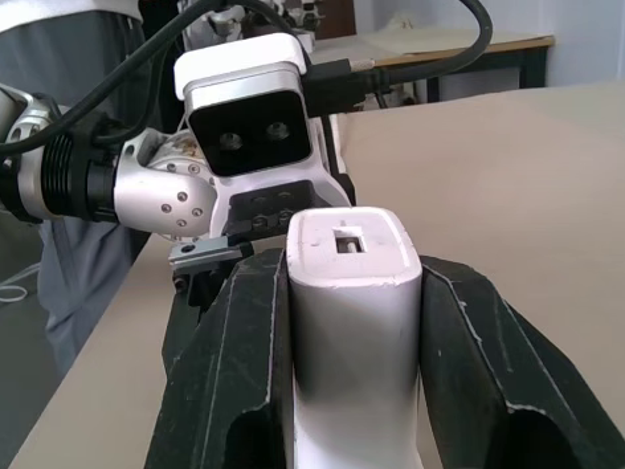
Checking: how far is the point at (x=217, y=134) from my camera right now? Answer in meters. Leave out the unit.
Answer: 0.19
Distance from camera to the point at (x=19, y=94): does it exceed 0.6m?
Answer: No.
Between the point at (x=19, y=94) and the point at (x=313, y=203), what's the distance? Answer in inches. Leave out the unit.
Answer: 9
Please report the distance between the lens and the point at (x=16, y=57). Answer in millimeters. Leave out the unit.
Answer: 845
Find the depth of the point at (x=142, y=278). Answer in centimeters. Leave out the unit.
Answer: 31
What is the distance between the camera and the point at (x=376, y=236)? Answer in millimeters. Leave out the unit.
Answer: 95
